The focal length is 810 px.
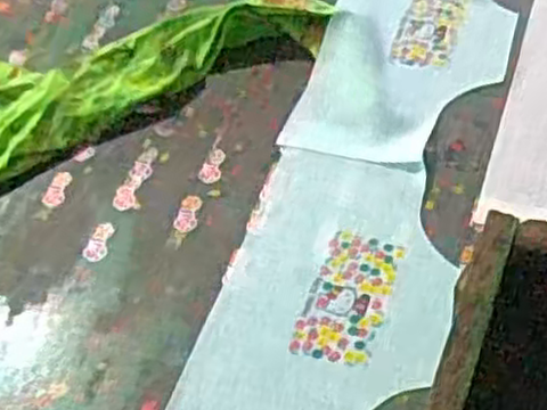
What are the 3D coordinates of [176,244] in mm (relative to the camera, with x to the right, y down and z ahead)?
(-66, 29, 583)

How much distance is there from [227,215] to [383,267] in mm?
123

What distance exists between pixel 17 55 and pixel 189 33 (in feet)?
0.490

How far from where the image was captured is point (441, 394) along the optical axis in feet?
1.419

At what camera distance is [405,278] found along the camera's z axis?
53.3 centimetres

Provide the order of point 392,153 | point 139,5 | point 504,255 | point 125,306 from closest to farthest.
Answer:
point 504,255, point 125,306, point 392,153, point 139,5

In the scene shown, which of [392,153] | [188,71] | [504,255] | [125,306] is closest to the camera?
[504,255]

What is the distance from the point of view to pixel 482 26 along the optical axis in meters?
0.691

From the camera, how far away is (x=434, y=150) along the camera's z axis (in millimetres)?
604

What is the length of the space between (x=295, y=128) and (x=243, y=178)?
0.193 ft

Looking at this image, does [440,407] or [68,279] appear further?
[68,279]

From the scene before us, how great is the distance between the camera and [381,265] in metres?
0.542

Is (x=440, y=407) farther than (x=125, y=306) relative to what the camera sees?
No

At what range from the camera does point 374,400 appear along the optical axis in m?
0.479

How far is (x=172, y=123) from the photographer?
660 mm

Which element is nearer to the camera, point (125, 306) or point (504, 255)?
point (504, 255)

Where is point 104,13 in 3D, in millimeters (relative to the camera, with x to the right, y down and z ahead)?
(-146, -168, 774)

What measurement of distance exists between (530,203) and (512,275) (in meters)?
0.106

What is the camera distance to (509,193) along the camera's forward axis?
579 mm

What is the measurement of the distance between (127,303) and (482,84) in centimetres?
32.3

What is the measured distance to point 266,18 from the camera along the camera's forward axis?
0.701 meters

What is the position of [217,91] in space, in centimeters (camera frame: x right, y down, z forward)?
(-4.3, -9.0, 68.1)

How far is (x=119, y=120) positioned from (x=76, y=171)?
0.177ft
